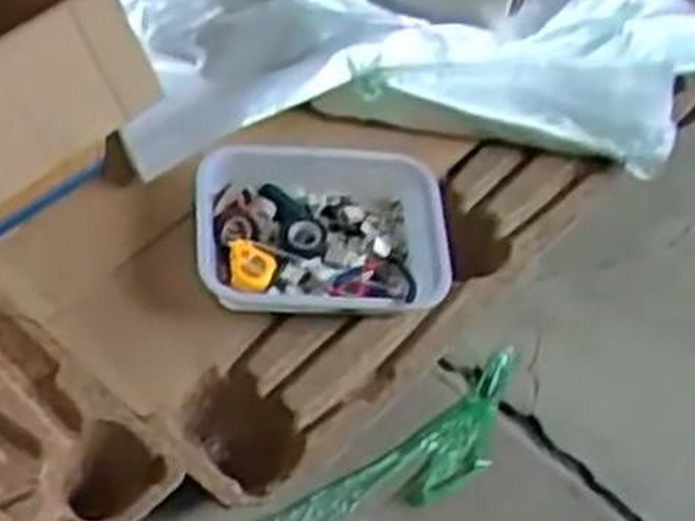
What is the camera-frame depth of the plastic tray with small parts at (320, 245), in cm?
148.2
